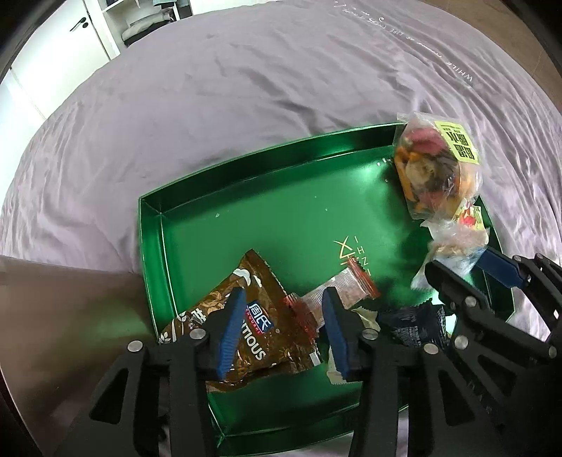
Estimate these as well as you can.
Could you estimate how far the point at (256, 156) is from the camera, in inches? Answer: 6.3 inches
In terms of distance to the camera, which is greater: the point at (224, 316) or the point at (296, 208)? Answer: The point at (296, 208)
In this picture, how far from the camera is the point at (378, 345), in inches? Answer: 2.6 inches
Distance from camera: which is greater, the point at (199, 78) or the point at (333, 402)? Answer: The point at (199, 78)
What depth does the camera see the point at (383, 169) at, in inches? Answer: 7.1 inches
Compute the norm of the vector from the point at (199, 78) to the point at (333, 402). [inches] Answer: 15.3 inches
